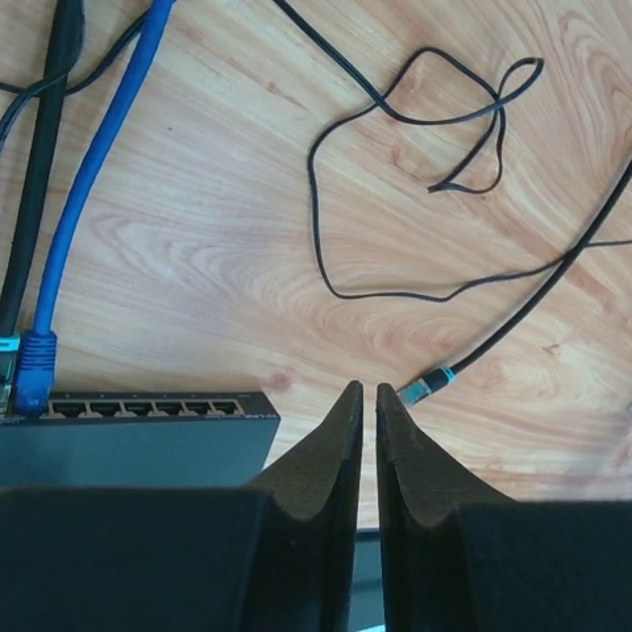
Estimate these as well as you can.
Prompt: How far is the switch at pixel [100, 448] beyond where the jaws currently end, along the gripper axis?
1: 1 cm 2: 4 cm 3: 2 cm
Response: 3

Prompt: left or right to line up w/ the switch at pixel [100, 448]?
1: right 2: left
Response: 2

